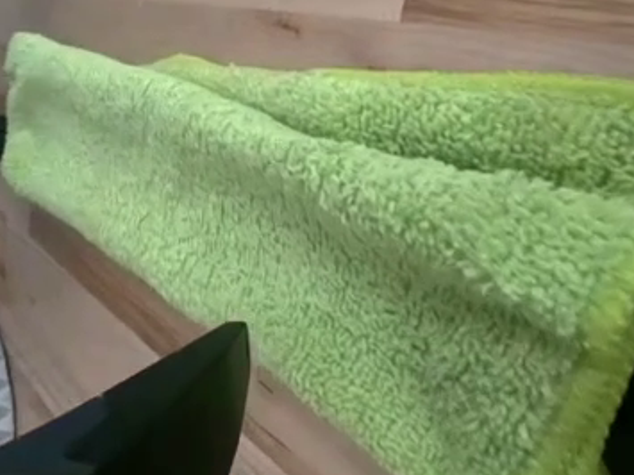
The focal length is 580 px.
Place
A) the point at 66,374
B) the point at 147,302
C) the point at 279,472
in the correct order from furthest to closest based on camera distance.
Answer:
the point at 66,374 > the point at 147,302 > the point at 279,472

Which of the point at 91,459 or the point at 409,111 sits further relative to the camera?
the point at 409,111

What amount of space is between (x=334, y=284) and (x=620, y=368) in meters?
0.053

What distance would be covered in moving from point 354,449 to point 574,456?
0.209 feet

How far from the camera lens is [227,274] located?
0.136 meters

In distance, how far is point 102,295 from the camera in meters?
0.225

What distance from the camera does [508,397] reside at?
0.082 metres

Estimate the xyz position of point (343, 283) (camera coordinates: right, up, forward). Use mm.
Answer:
(5, -9, 109)

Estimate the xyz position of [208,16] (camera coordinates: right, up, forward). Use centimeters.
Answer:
(-3.0, 6.1, 16.3)

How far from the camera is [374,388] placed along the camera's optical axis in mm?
104

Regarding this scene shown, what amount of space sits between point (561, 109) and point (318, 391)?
0.226ft

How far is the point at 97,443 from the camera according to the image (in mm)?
63

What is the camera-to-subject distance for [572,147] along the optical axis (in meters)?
0.086

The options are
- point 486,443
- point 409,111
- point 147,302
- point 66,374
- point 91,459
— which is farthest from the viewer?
point 66,374

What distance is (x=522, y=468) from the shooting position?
0.263 feet

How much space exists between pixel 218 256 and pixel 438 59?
0.067 m

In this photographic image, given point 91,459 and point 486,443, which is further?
point 486,443

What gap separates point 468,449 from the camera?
0.088m

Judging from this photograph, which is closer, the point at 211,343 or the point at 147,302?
the point at 211,343

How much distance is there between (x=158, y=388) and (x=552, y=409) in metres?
0.054

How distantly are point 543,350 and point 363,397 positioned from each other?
0.038m

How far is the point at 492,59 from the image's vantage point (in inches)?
4.03

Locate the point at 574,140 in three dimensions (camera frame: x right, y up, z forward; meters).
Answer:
(0.039, 0.015, 0.085)
